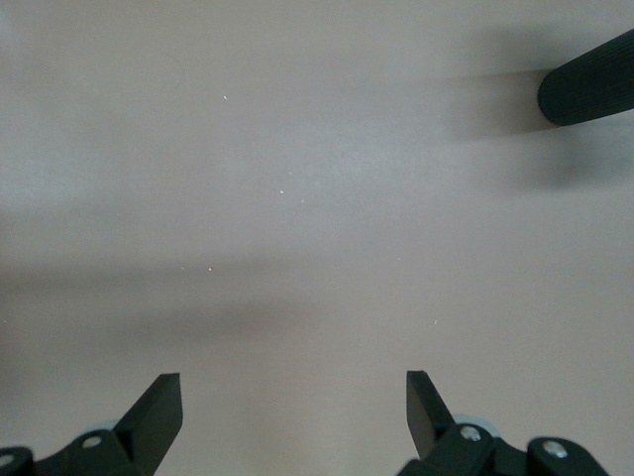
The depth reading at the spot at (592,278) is 66 cm.
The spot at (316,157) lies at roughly 62 cm from the camera.
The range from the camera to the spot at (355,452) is 68 cm.
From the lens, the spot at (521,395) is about 68 cm away.
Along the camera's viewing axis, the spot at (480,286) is 65 cm out.
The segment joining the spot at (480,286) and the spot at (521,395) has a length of 22 cm.
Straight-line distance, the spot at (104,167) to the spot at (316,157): 34 cm.
